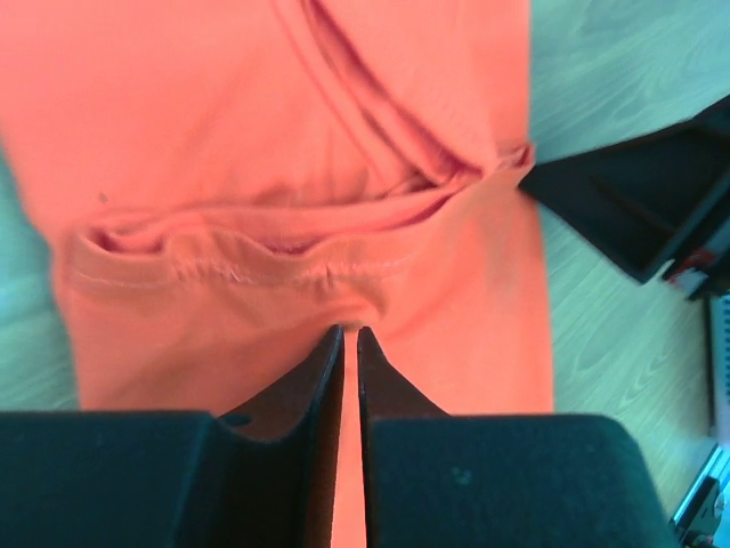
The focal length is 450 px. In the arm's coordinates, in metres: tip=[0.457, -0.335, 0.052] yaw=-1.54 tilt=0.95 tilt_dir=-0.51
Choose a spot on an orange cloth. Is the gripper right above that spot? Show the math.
Orange cloth: pixel (249, 176)
Spot straight below the gripper: (322, 326)
Error right in the picture ≈ -0.025 m
Error up in the picture ≈ 0.052 m
Picture right, in the arm's axes = (cos(yaw), sin(yaw)) = (cos(-1.54), sin(-1.54)) = (0.031, -1.000)
Picture up, in the arm's axes = (-sin(yaw), cos(yaw)) = (1.000, 0.031)
Move = error right × picture right + error up × picture up = -0.025 × (0.031, -1.000) + 0.052 × (1.000, 0.031) = (0.051, 0.027) m
Target = tip + move = (0.457, -0.335) + (0.051, 0.027) = (0.508, -0.308) m
Length of the move = √(0.051² + 0.027²) = 0.058 m
Lined up (within 0.02 m)? 0.058 ≥ 0.02, so no
